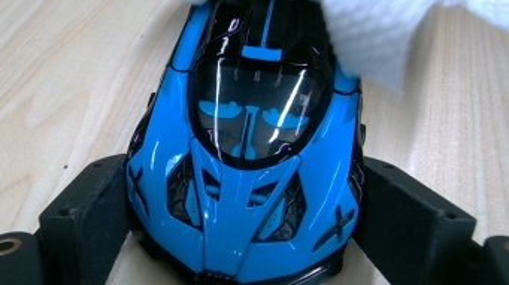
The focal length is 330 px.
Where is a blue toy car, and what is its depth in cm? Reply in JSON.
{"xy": [245, 161], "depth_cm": 8.4}
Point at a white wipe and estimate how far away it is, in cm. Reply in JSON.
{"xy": [376, 5], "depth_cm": 8.8}
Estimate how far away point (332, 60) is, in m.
0.088
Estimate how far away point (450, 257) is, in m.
0.063
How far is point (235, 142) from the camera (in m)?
0.084
